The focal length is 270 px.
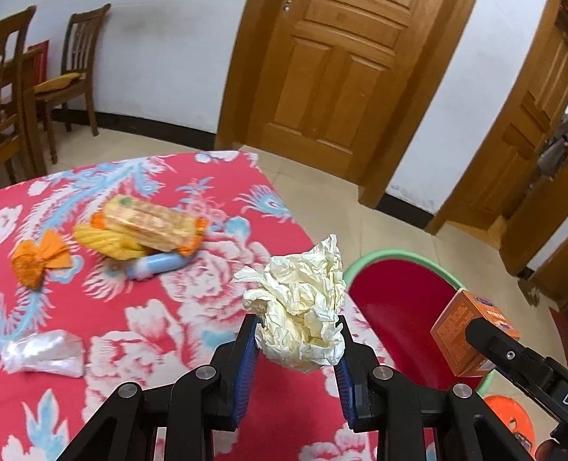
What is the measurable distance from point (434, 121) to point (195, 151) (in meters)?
1.31

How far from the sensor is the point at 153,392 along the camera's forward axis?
0.223ft

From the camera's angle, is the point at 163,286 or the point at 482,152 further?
the point at 482,152

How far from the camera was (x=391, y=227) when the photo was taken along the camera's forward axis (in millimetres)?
1378

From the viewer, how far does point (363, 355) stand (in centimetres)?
8.7

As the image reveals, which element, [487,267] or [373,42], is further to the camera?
[487,267]

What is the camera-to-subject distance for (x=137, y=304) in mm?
193

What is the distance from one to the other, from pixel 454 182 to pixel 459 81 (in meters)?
0.57

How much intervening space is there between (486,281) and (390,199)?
83.6cm

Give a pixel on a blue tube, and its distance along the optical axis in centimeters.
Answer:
[156, 267], 21.1 centimeters

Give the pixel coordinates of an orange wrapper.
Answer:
(39, 260)

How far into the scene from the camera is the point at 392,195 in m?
1.39

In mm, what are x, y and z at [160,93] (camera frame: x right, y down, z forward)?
(-732, -821, 1303)

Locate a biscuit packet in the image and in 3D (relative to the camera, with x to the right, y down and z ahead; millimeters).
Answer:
(152,221), at (-112, -10, 208)

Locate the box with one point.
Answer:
[462, 325]

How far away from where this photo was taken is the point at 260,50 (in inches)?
46.81

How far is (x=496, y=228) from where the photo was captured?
185.4 cm

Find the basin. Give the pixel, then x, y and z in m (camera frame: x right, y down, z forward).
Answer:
(389, 299), at (0.177, 0.114, 0.411)

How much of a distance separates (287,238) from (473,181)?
1.40 m

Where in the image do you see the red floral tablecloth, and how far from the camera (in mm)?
(139, 346), 167 mm

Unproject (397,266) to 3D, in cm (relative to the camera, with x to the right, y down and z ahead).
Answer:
(16.9, 5.2, 36.9)

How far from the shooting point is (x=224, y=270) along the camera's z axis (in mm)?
243

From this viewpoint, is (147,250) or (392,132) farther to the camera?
(392,132)
